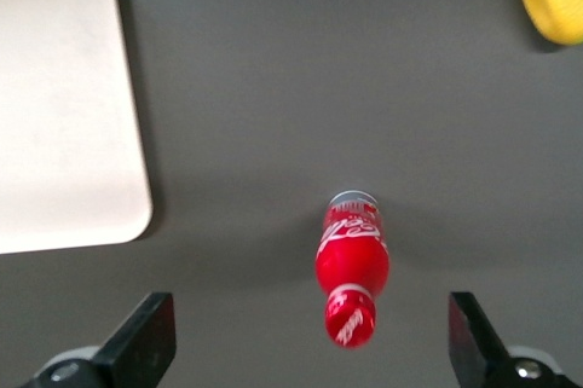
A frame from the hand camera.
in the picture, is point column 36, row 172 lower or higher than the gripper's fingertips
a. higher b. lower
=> a. higher
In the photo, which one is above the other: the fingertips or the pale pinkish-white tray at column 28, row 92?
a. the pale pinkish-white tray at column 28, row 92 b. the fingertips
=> a. the pale pinkish-white tray at column 28, row 92
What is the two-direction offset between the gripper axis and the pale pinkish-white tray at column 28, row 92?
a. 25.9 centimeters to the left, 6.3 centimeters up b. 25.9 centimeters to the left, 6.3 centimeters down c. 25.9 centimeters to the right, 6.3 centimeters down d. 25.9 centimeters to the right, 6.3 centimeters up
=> a. 25.9 centimeters to the left, 6.3 centimeters up
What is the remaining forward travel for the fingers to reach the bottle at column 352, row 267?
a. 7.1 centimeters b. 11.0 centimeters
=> b. 11.0 centimeters
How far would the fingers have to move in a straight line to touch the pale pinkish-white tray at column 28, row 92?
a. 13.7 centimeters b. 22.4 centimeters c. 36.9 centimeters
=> c. 36.9 centimeters
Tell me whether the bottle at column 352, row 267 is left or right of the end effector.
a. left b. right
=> b. right
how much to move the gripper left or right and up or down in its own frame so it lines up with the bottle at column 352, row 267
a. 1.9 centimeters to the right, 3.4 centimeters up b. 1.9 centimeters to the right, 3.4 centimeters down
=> b. 1.9 centimeters to the right, 3.4 centimeters down
